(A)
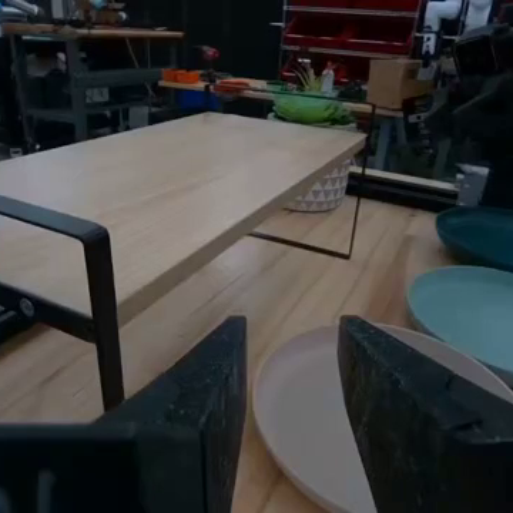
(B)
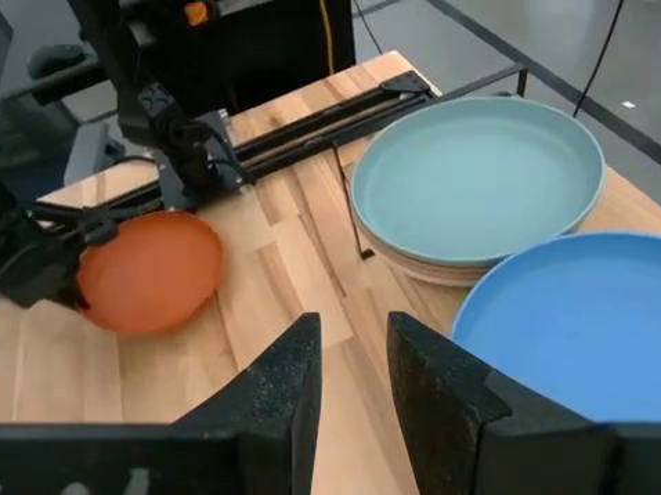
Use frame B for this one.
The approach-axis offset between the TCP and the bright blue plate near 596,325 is 0.16 meters.
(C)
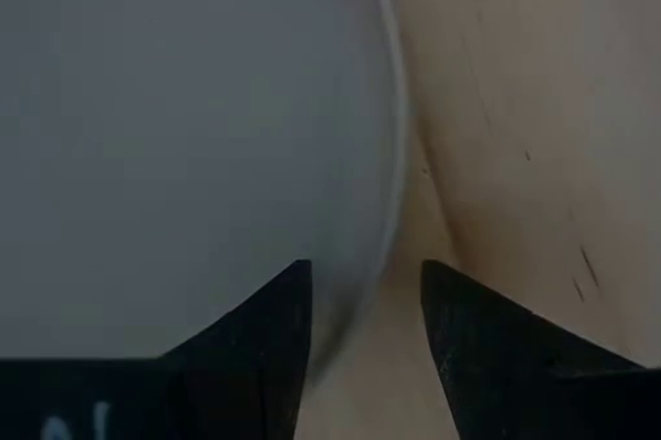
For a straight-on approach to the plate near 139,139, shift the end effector 0.07 meters left and 0.03 meters up.
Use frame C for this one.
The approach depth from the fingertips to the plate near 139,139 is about 0.03 meters.
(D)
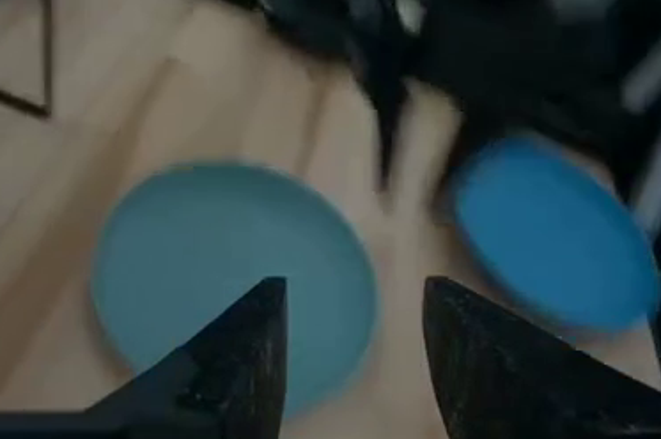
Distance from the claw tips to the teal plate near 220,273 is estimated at 0.28 meters.
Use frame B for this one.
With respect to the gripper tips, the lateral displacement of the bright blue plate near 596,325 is 0.17 meters right.
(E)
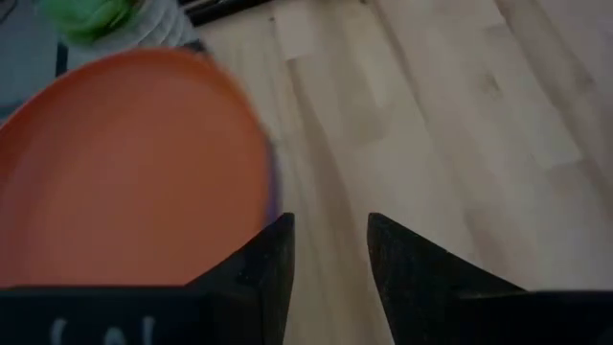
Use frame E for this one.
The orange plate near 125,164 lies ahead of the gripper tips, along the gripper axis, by 0.11 meters.
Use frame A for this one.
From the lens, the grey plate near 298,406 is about 0.33 meters away.
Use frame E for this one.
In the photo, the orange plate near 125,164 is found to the left of the gripper.
